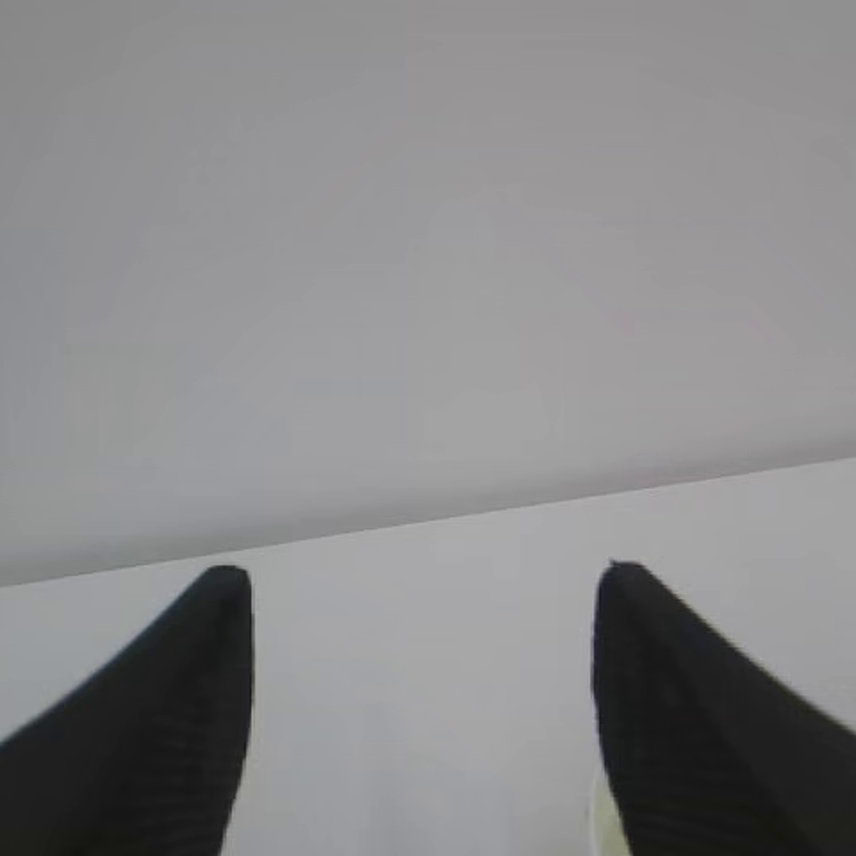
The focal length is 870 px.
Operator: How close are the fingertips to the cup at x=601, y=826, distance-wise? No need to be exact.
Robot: 0.18 meters, roughly.
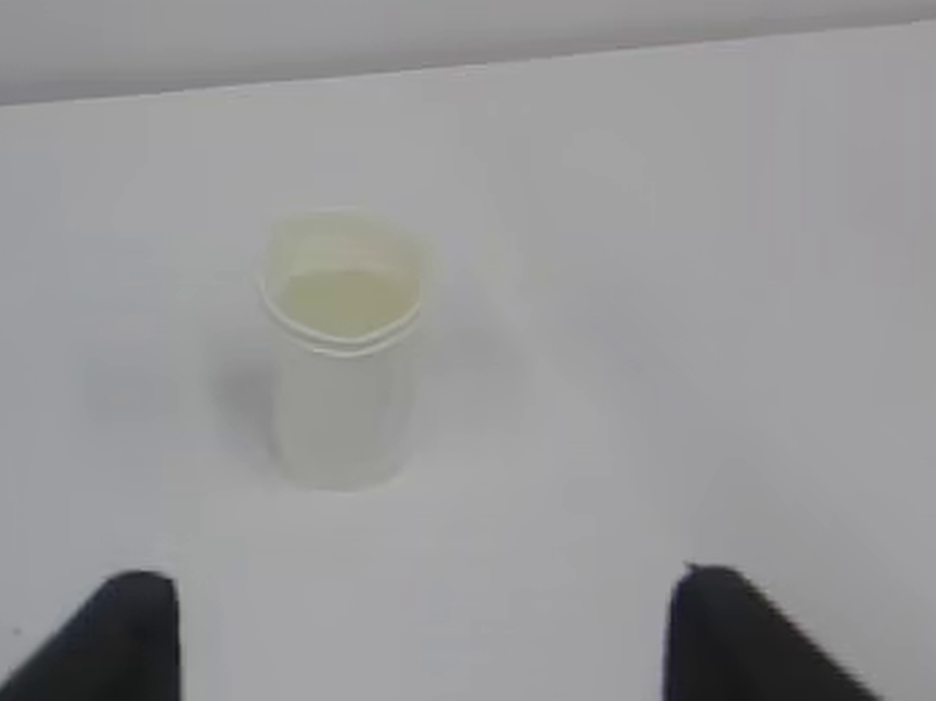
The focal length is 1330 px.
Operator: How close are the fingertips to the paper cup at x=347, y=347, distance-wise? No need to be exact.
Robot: 0.34 meters, roughly.
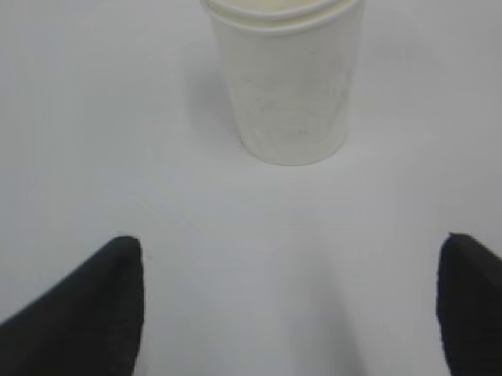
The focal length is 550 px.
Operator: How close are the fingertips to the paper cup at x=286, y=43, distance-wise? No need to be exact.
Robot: 0.10 meters, roughly.
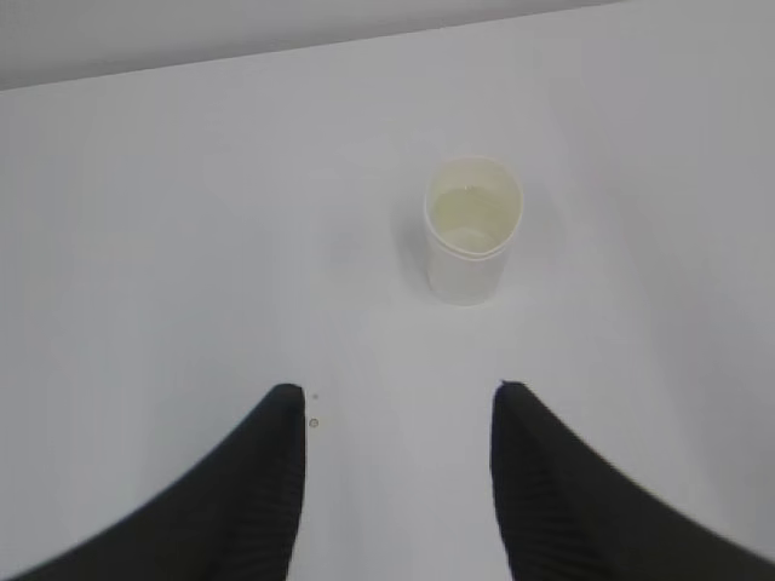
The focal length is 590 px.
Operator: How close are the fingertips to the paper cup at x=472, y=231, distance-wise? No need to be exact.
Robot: 0.33 meters, roughly.
